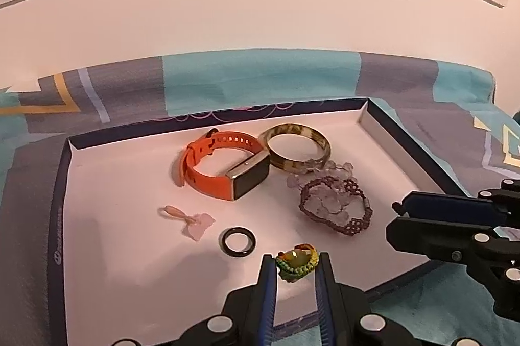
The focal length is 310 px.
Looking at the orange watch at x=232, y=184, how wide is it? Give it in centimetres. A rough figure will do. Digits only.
7

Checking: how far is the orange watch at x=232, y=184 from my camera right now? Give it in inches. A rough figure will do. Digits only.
9

